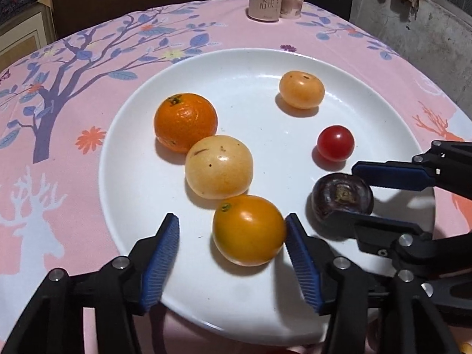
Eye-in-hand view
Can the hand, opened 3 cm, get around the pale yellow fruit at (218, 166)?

No

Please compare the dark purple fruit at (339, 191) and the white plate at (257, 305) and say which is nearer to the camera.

white plate

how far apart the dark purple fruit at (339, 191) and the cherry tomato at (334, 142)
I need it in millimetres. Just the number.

44

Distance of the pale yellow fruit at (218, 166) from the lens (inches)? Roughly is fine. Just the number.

5

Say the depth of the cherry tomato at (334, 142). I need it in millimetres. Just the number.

160

